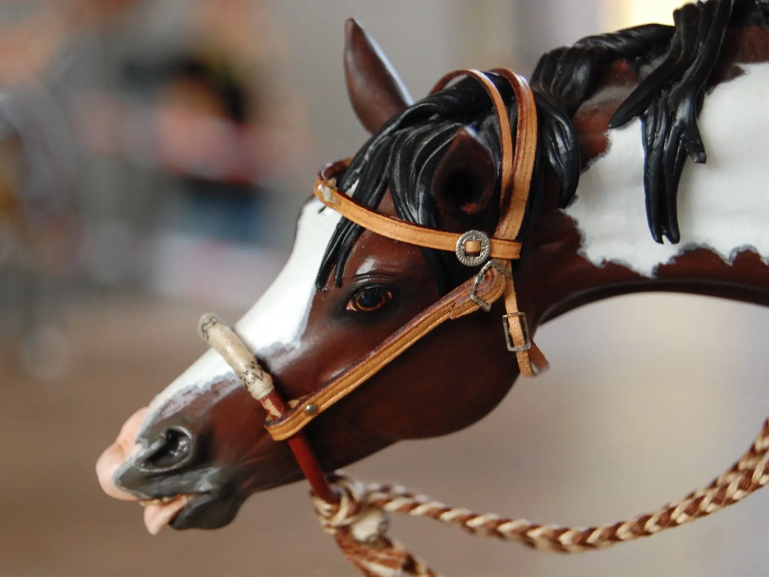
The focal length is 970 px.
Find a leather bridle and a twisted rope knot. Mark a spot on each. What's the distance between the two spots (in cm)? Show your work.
Leather bridle: at (441, 308), depth ≈ 10.6 cm
Twisted rope knot: at (351, 512), depth ≈ 12.2 cm
Offset in the image plane ≈ 2.8 cm
Depth offset = 12.2 - 10.6 = 1.6 cm
Straight-line distance = sqrt(offset in the image plane^2 + depth offset^2) = sqrt(2.8^2 + 1.6^2) = 3.2 cm
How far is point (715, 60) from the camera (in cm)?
10.5
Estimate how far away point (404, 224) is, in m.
0.104
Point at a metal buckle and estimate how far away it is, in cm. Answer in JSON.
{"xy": [480, 280], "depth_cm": 10.6}
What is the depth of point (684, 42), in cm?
10.6
